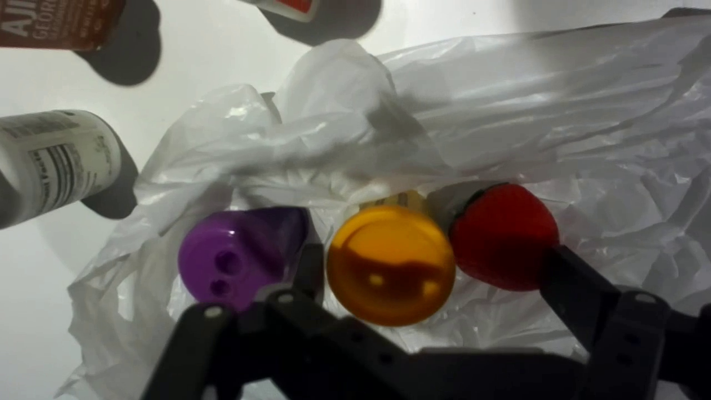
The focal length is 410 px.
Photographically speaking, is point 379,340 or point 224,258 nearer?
point 379,340

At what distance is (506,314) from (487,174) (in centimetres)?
8.1

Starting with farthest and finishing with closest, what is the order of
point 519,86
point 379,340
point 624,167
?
point 624,167, point 519,86, point 379,340

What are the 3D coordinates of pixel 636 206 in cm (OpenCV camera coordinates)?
(12.7, 0.2, 18.5)

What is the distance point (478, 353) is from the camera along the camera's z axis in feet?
0.316

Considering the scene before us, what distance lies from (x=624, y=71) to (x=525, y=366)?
0.120 m

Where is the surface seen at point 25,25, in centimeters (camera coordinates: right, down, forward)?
(-12.5, -6.7, 15.4)

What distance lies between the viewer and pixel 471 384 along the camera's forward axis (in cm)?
8.3

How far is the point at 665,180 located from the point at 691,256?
0.037 m

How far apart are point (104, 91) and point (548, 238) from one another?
22.7cm

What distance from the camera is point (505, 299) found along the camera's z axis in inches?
8.41

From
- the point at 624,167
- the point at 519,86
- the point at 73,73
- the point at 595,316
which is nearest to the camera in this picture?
the point at 595,316

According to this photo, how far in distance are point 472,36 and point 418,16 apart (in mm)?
25

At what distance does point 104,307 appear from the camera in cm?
19.4

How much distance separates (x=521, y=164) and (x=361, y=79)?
0.084m

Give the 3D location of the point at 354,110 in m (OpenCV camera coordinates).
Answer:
(-0.001, -0.032, 0.143)

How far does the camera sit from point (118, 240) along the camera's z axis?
170 mm

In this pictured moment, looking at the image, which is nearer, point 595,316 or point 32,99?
point 595,316

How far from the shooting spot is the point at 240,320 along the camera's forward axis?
112 millimetres

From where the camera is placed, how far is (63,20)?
16.8 cm

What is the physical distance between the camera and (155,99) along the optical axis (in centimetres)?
21.1

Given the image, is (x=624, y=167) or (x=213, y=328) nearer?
(x=213, y=328)

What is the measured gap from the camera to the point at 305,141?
0.485ft
